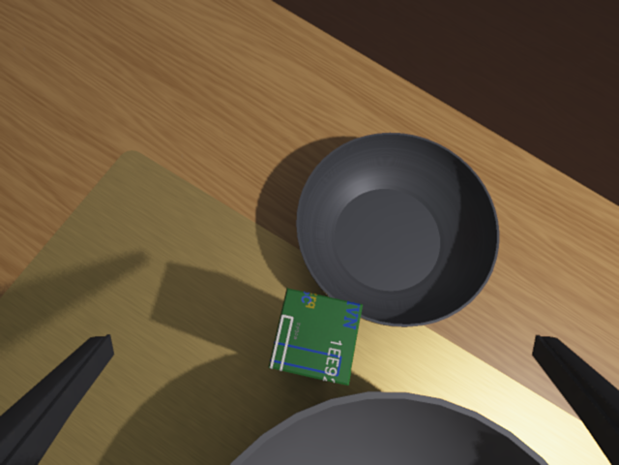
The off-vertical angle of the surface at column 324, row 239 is 56°.
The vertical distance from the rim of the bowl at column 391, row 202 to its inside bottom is 3.3 cm.
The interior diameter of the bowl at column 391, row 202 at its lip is 12.4 cm.
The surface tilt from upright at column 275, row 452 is 26°.
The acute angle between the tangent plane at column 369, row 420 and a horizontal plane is 60°.
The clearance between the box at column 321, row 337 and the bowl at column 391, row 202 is 0.5 cm.
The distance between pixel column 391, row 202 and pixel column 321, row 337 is 14.9 cm.
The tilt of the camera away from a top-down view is 17°.
